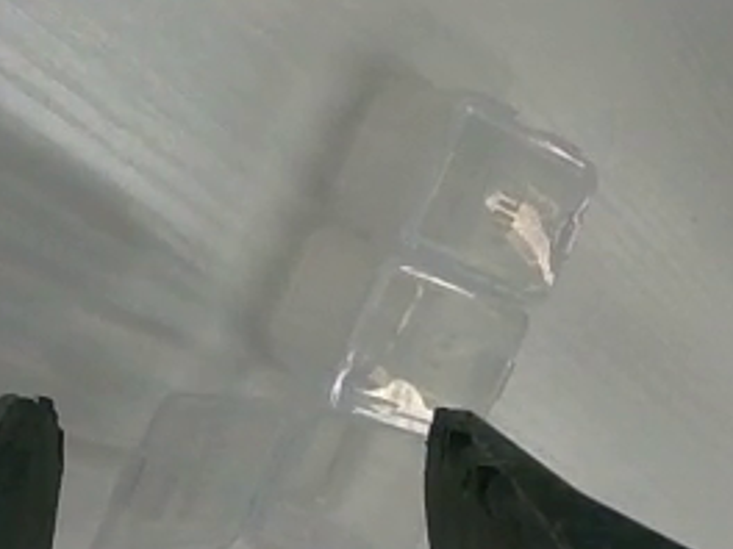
Distance of point (206, 59) from the lens? 6.9 inches, roughly.
depth from camera for point (234, 323) It's about 7.7 inches away.
What is the distance between point (645, 300) and point (234, 323), measured point to point? 4.2 inches or so.
Point (1, 306) to point (703, 134), how far? I get 6.3 inches.
Looking at this photo, what's the depth of point (703, 134)? Roughly 9.9 inches.
